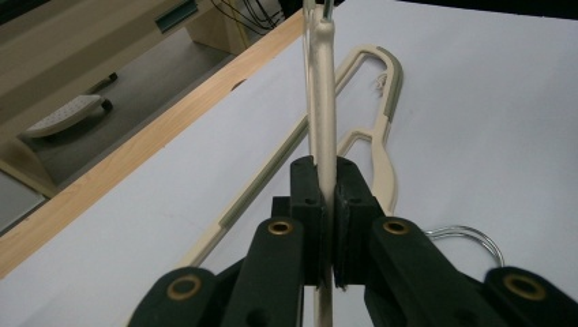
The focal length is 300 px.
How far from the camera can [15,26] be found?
0.97 metres

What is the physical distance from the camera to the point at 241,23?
4.953 ft

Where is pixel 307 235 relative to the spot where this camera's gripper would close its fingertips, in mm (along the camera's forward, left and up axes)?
(-33, 5, -12)

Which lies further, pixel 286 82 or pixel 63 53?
pixel 63 53

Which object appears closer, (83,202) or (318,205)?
(318,205)

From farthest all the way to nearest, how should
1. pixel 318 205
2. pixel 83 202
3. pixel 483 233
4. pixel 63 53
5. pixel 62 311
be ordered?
pixel 63 53
pixel 83 202
pixel 62 311
pixel 483 233
pixel 318 205

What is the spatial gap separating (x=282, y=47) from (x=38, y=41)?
104.2cm

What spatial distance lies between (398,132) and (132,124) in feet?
4.97

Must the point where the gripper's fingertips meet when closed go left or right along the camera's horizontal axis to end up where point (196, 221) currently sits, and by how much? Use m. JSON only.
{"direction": "left", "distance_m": 0.097}

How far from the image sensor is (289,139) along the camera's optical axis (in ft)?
1.01

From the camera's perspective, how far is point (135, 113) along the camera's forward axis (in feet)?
5.11

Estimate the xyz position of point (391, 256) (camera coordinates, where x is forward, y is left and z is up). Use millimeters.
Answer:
(62, -21, -20)

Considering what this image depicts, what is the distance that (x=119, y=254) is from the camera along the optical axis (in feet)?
0.91

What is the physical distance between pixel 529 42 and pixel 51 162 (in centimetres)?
185.6

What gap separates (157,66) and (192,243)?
1.87 metres

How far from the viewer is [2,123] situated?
41.05 inches

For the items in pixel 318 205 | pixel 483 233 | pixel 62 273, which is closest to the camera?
pixel 318 205

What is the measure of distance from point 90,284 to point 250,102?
252 millimetres

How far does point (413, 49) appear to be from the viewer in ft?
1.19

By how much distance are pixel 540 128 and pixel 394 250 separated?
27.6 centimetres

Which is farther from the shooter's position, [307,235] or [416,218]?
[416,218]

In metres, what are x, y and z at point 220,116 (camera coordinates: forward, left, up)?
(0.372, 0.087, 0.059)

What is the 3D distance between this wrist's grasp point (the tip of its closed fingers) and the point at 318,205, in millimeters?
34

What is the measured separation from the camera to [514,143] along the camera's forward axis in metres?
0.25

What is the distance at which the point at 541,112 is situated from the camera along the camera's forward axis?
264 mm

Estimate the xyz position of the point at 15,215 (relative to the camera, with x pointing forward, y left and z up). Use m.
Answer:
(1.148, 1.071, -0.206)

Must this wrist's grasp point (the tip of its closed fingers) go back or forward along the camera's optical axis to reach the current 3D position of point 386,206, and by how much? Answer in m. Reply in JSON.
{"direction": "forward", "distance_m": 0.126}
